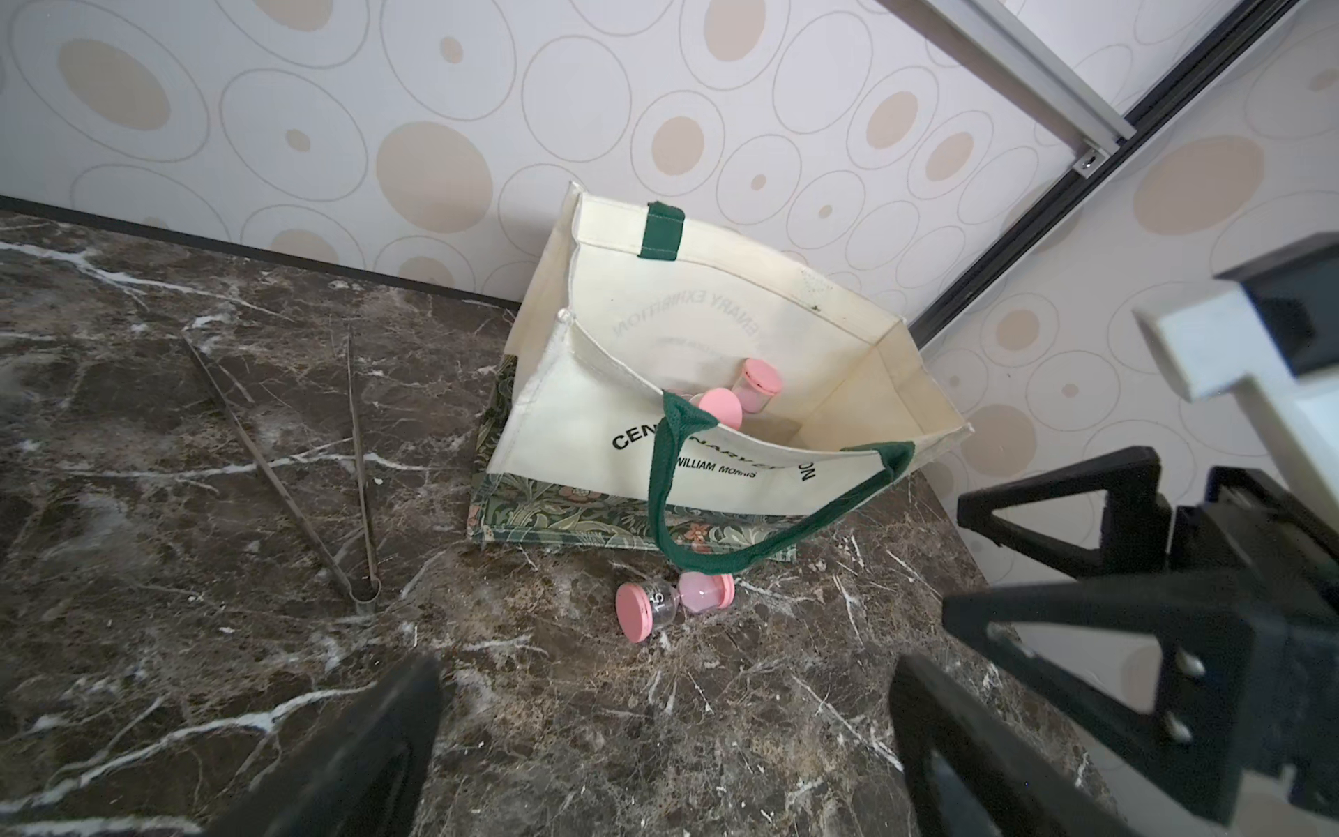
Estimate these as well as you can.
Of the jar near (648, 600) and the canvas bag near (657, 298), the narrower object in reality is the jar.
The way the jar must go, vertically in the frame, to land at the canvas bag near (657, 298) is up.
